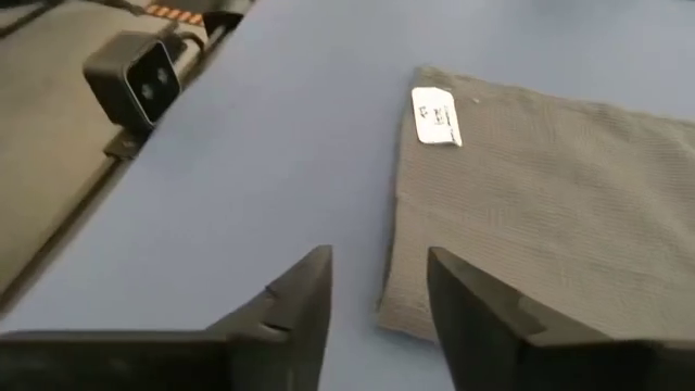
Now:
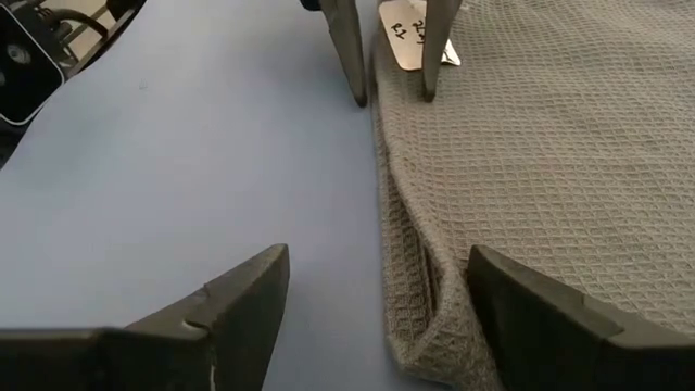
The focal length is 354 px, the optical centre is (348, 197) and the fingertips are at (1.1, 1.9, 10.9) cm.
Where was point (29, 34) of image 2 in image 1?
[169, 59]
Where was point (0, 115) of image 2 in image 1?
[144, 117]
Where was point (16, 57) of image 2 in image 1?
[161, 76]
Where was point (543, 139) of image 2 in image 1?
[496, 218]
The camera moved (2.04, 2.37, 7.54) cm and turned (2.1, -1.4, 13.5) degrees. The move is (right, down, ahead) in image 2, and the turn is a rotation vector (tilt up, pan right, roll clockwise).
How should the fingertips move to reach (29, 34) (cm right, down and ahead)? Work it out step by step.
In image 1: (169, 59)
Lens distortion: small
Without the rotation = (169, 59) rotated by (-2.1, 1.4, -13.5) degrees = (157, 119)
Shift in x = 157 - 29 = 128 px
Pixels from centre = 157 - 348 = -191 px
Depth = (focal length * move right - pixels from centre * move ahead) / shift = (354 * 2.04 - (-191) * 7.54) / 128 = (722.16 - (-1440.14)) / 128 = 2162.3 / 128 = 16.9 cm
Right of the camera ~ -15.4 cm
Down from the camera ~ -7.9 cm
From the fingertips = (right, down, depth) - fingertips = (-15.4, -7.9, 16.9) - (1.1, 1.9, 10.9) = (-16.5, -9.8, 6.0) cm
Is that point where the fingertips would close? no
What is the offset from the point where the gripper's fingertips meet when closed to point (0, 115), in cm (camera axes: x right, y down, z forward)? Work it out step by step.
In image 1: (144, 117)
Lens distortion: small
Without the rotation = (144, 117) rotated by (-2.1, 1.4, -13.5) degrees = (145, 179)
Shift in x = 145 - 0 = 145 px
Pixels from centre = 145 - 348 = -203 px
Depth = (focal length * move right - pixels from centre * move ahead) / shift = (354 * 2.04 - (-203) * 7.54) / 145 = (722.16 - (-1530.62)) / 145 = 2252.78 / 145 = 15.5 cm
Right of the camera ~ -15.4 cm
Down from the camera ~ -3.6 cm
From the fingertips = (right, down, depth) - fingertips = (-15.4, -3.6, 15.5) - (1.1, 1.9, 10.9) = (-16.5, -5.5, 4.6) cm
Is that point where the fingertips would close? no
